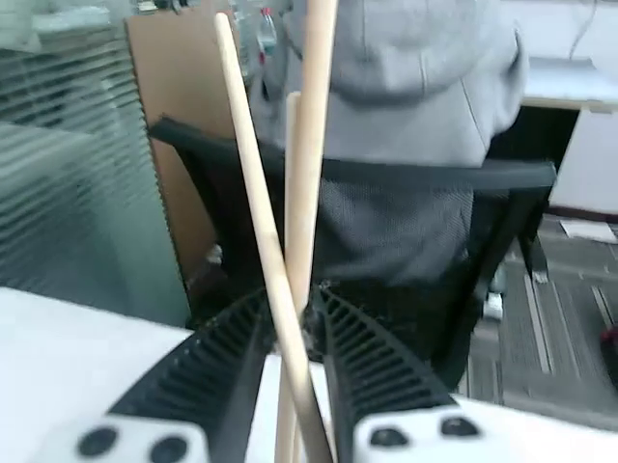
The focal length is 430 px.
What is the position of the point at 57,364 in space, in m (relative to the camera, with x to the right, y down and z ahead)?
(-0.279, 0.142, 0.468)

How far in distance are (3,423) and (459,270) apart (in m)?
0.594

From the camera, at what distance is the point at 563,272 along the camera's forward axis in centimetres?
177.1

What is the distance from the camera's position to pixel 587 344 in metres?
1.456

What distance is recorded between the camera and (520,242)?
191.8 cm

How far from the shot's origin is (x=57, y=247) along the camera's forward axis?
2.894 feet

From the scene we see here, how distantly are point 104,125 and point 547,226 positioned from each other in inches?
75.14

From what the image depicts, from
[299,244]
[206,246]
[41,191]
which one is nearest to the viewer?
[299,244]

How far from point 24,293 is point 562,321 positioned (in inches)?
62.86

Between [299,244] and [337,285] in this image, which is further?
[337,285]

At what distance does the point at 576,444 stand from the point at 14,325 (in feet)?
1.996

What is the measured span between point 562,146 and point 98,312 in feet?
5.473

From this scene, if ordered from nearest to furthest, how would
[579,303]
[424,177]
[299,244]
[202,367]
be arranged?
1. [202,367]
2. [299,244]
3. [424,177]
4. [579,303]

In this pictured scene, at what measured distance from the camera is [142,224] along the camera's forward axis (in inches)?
42.22

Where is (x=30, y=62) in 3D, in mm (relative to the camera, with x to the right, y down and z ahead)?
(-500, -295, 756)

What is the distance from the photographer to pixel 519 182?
43.5 cm

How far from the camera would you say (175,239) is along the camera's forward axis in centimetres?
116.0

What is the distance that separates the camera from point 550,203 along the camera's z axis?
205.3cm

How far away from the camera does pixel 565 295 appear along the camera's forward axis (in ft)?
5.436

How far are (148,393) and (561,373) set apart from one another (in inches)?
60.83

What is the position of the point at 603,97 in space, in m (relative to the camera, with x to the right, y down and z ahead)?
(0.857, -0.402, 1.307)

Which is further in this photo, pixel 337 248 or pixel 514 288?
pixel 514 288

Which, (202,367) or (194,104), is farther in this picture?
(194,104)
